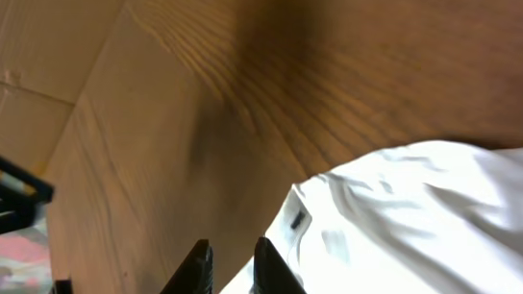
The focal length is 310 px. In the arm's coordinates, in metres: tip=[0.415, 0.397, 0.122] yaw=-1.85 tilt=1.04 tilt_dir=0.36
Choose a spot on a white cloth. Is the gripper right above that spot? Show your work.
White cloth: at (412, 247)
Spot straight below the gripper: (380, 261)
Offset right in the picture ≈ 0.015 m
Offset up in the picture ≈ 0.007 m
Picture right, in the arm's axes = (cos(yaw), sin(yaw)) = (cos(-1.85), sin(-1.85)) = (-0.276, -0.961)
Picture up, in the arm's axes = (-sin(yaw), cos(yaw)) = (0.961, -0.276)
Move = offset right · picture right + offset up · picture up = 0.015 · (-0.276, -0.961) + 0.007 · (0.961, -0.276) = (0.003, -0.016) m
Goal = tip + move = (0.415, 0.397) + (0.003, -0.016) = (0.418, 0.381) m
Length of the move = √(0.003² + (-0.016)²) = 0.016 m
Lined up (within 0.02 m)? 0.016 < 0.02, so yes
